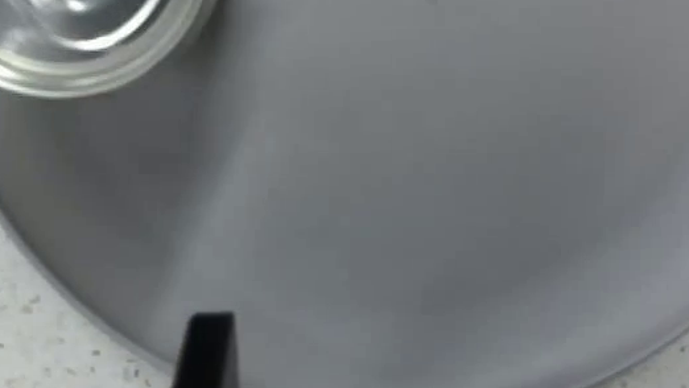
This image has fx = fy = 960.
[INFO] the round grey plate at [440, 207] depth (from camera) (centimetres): 28.8
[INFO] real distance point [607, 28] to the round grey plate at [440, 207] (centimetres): 7.0
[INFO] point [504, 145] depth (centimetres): 28.5
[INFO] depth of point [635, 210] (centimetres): 29.5
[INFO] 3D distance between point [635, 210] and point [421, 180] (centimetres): 6.7
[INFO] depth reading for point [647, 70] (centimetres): 28.5
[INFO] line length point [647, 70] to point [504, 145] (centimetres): 4.6
